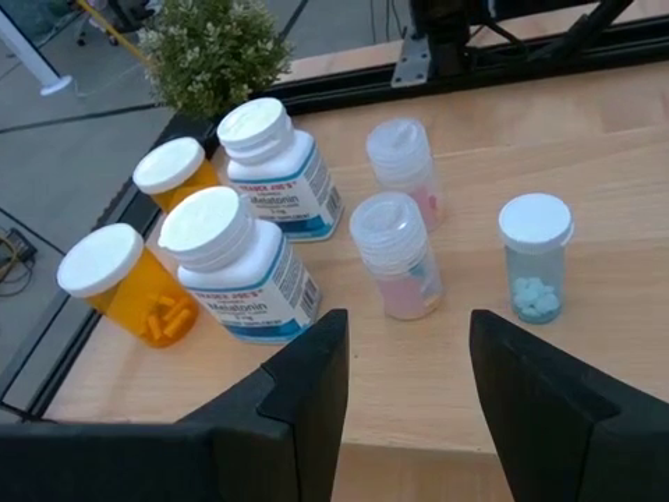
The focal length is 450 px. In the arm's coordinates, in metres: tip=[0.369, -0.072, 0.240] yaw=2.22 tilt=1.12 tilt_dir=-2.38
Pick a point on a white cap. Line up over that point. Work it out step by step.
White cap: pixel (98, 264)
Spot straight below the gripper: (460, 492)
Error right in the picture ≈ -0.158 m
Error up in the picture ≈ 0.091 m
Picture right, in the arm's axes = (cos(yaw), sin(yaw)) = (cos(2.22), sin(2.22)) = (-0.605, 0.797)
Picture up, in the arm's axes = (-sin(yaw), cos(yaw)) = (-0.797, -0.605)
Move = error right * picture right + error up * picture up = -0.158 * (-0.605, 0.797) + 0.091 * (-0.797, -0.605) = (0.023, -0.181) m
Goal = tip + move = (0.369, -0.072) + (0.023, -0.181) = (0.392, -0.253) m
Distance to move = sqrt(0.023^2 + (-0.181)^2) = 0.182 m
Lined up to begin with (within 0.02 m)? 0.182 >= 0.02, so no
